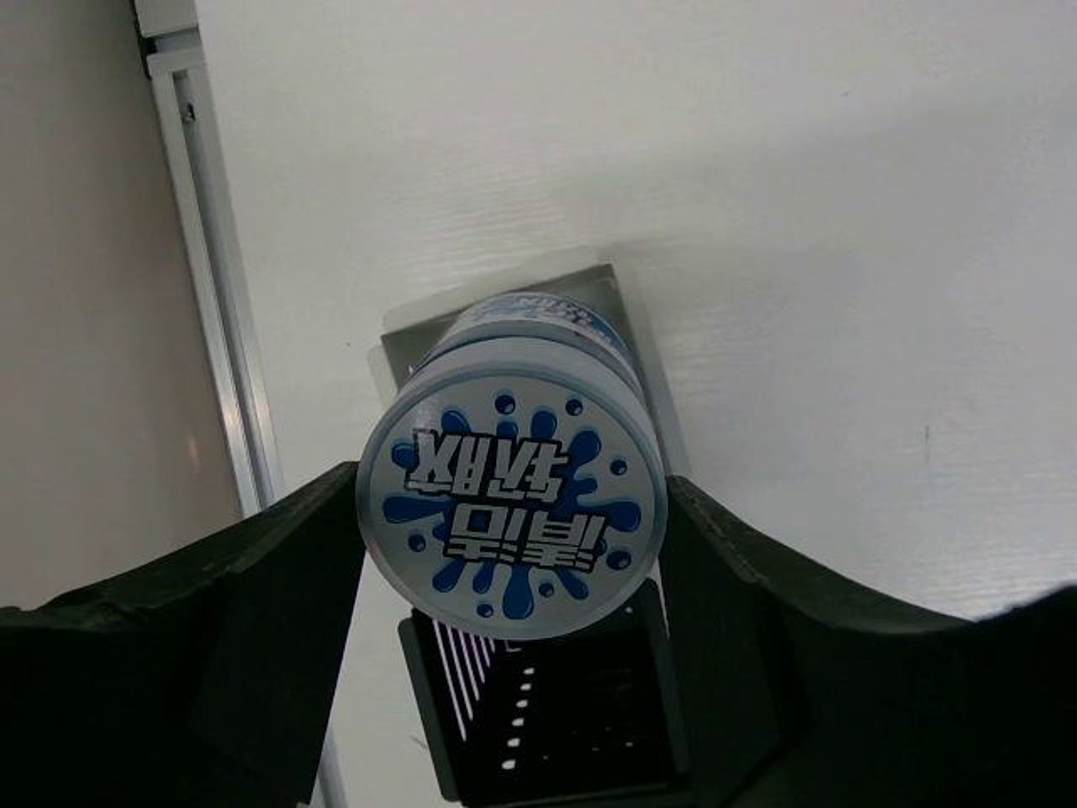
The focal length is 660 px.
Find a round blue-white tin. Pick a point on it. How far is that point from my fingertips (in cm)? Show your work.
Where the fingertips would meet: pixel (511, 484), depth ~ 14.9 cm
Round blue-white tin: pixel (510, 492), depth ~ 13.1 cm
Ahead = object depth - fingertip depth = 13.1 - 14.9 = -1.8 cm
Right of the fingertips ~ 0.1 cm
Down from the fingertips ~ 0.0 cm
Straight-line distance = sqrt(ahead**2 + right**2 + down**2) = sqrt((-1.8)**2 + 0.1**2 + 0.0**2) = 1.8 cm
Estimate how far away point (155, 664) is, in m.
0.07
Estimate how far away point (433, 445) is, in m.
0.13
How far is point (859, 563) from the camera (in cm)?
30.6
